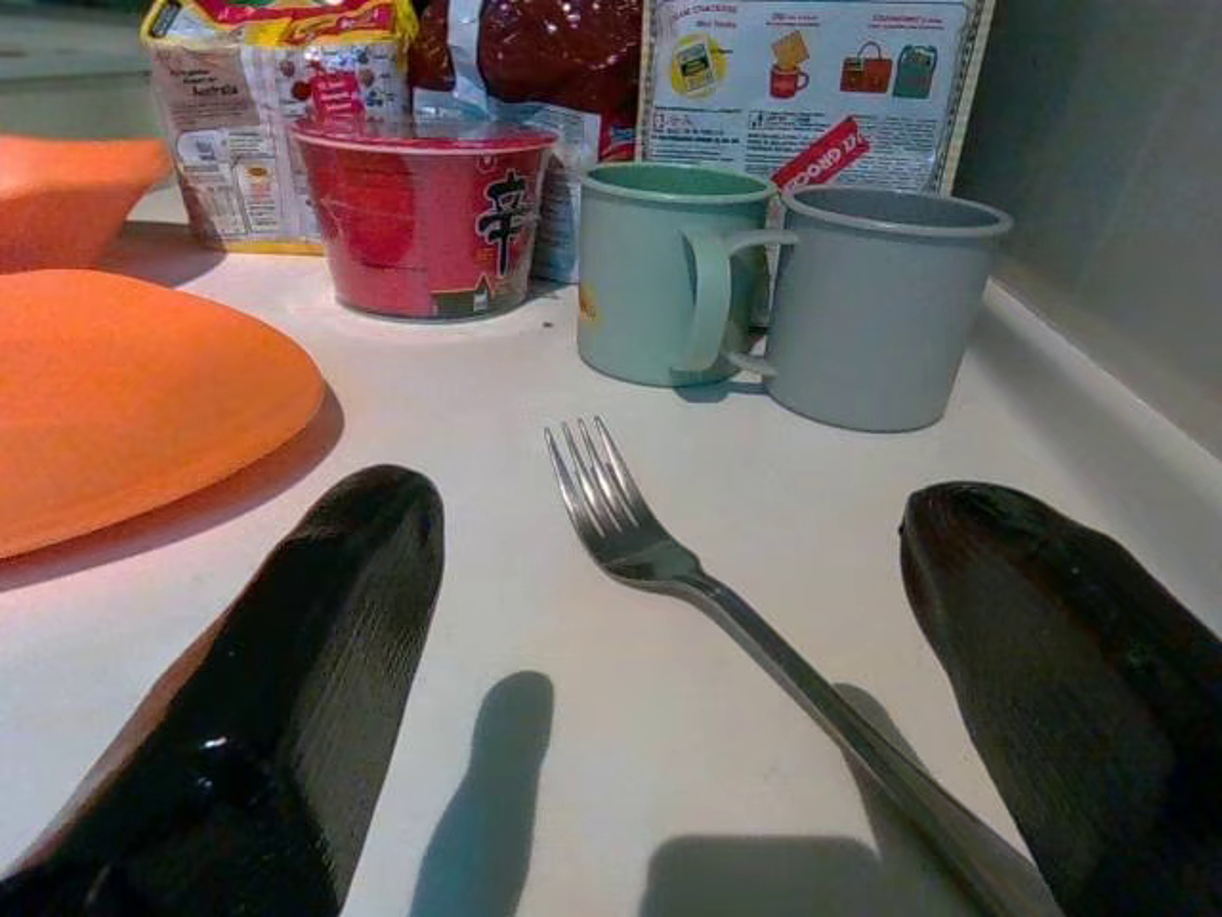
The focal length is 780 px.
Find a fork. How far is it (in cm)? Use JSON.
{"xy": [659, 556], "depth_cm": 22.4}
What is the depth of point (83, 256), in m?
0.393
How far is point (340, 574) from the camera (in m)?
0.072
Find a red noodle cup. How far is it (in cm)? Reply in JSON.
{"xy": [424, 213], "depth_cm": 36.3}
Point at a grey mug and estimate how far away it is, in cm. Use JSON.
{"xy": [873, 304], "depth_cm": 28.7}
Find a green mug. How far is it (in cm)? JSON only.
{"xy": [653, 272], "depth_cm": 31.3}
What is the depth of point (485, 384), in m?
0.330
